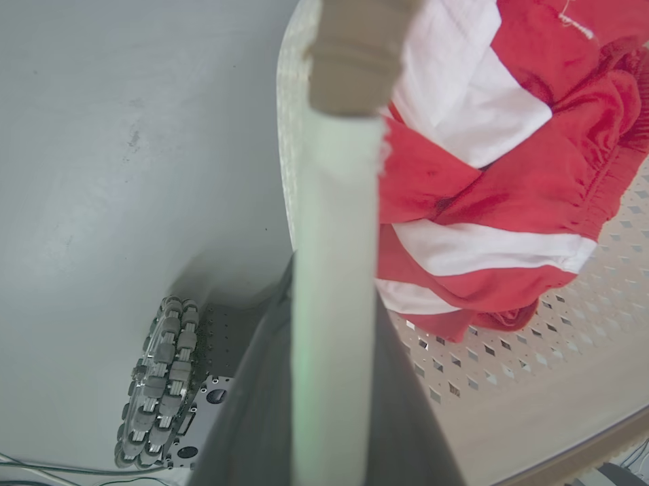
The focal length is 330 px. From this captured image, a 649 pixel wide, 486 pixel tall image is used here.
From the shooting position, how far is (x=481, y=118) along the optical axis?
0.20 meters

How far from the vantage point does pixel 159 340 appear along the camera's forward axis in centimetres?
42.2

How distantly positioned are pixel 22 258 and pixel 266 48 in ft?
1.29

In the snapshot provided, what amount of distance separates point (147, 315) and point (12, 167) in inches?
9.63

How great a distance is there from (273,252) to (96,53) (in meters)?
0.32

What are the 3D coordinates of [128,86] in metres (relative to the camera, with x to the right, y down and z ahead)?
(-0.216, -0.173, 0.362)

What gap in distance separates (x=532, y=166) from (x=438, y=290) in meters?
0.09

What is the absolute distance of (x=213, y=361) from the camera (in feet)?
1.41

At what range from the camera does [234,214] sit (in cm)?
46.5

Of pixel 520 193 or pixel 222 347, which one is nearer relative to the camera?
pixel 520 193

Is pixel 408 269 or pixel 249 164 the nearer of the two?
pixel 408 269

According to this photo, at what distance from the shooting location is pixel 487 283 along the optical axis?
208 millimetres

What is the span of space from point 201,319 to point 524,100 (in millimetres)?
463

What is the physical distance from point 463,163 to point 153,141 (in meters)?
0.36

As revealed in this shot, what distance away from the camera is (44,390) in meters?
0.50

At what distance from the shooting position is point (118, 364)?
514 mm

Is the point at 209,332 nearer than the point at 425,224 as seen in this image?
No

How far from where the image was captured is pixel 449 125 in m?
0.20

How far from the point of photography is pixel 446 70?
190 millimetres

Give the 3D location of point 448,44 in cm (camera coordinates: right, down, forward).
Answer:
(7.1, -11.4, 18.2)

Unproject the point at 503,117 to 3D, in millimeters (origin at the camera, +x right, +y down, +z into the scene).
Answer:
(110, -77, 196)
